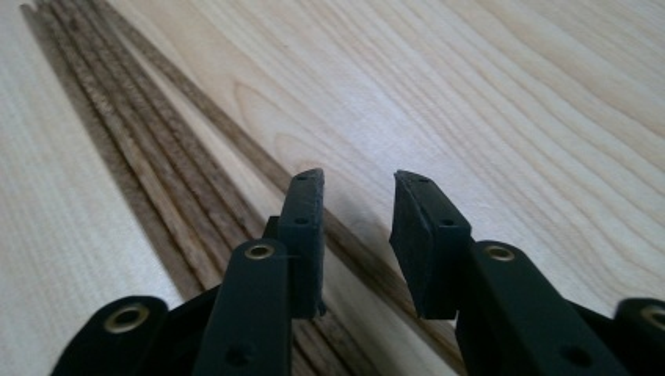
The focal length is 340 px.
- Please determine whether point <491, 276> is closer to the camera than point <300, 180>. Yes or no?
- yes
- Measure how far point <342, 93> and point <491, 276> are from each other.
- 3.9 inches
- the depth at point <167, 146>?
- 5.0 inches
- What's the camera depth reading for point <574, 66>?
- 5.6 inches
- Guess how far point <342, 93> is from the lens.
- 5.5 inches
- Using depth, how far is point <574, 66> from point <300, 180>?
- 5.2 inches
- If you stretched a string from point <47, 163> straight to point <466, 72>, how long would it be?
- 6.7 inches
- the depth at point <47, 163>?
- 5.0 inches
